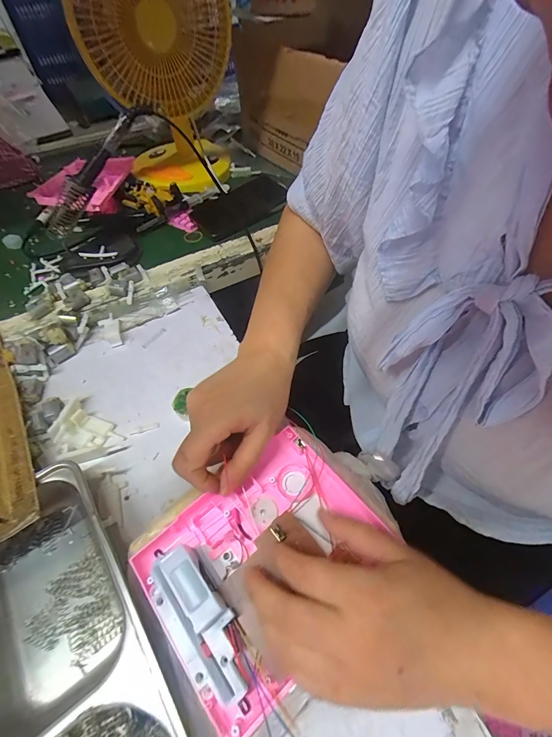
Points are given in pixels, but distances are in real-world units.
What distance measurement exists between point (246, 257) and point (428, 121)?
14.02 inches

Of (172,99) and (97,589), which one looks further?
(172,99)

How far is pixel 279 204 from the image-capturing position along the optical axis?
1.889 ft

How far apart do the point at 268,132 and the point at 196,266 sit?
1.110ft

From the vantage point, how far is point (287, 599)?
201mm

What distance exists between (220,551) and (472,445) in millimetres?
204

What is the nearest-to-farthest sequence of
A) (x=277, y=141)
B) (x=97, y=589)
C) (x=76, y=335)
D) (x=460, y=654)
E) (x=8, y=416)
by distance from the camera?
(x=460, y=654), (x=97, y=589), (x=8, y=416), (x=76, y=335), (x=277, y=141)

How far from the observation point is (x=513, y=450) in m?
0.215

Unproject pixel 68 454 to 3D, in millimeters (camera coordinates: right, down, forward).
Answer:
(-202, 83, 322)

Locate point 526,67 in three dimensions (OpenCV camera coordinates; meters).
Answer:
(0.113, -0.136, 0.149)

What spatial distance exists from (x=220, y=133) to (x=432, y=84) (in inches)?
27.79

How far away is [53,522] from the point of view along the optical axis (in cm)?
30.0

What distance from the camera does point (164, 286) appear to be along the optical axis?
1.529 feet

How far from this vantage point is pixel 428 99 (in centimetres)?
16.8

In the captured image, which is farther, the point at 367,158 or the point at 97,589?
the point at 97,589

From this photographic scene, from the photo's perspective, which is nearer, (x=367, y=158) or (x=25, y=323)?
(x=367, y=158)

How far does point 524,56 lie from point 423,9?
7.2 centimetres

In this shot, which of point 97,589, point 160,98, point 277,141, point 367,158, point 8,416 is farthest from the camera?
point 277,141

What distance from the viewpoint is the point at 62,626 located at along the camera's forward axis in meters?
0.255

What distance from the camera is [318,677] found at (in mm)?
184

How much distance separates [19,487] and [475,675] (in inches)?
13.62

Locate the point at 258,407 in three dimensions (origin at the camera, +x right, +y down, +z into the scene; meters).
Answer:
(-0.014, 0.031, 0.257)

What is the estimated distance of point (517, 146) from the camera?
0.159 m
